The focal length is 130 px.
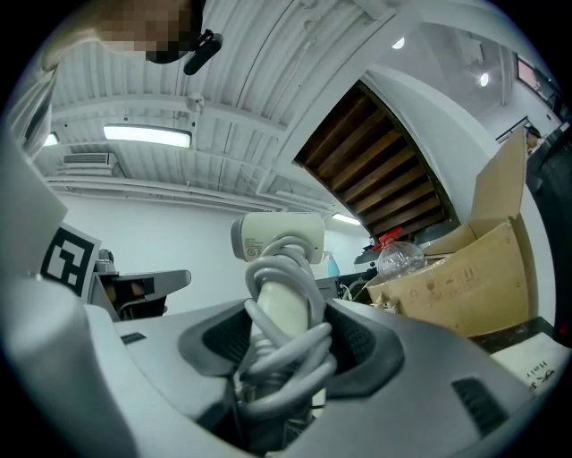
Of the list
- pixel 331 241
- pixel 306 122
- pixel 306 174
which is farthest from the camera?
pixel 331 241

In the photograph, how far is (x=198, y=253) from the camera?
1.946 meters

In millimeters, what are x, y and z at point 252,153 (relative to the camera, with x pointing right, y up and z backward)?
(-533, 1166, -1792)

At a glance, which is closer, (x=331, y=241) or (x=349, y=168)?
(x=349, y=168)

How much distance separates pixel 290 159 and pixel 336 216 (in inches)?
81.25

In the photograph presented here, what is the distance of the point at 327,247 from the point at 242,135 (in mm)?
3009

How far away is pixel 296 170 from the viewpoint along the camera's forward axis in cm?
189.1

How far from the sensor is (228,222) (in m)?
2.404

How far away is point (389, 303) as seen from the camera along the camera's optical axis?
362 millimetres

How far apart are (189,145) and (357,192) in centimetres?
225.6

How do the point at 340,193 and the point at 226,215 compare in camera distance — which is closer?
the point at 340,193

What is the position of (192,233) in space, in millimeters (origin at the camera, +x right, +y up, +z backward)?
(-1622, -28, -1999)

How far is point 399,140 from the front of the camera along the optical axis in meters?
1.119

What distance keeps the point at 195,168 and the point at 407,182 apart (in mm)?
3122

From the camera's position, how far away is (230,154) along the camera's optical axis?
172.9 cm

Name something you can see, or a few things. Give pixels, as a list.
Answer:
- handle [283, 309]

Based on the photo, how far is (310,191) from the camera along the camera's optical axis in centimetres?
266.1

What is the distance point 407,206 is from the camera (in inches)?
65.29
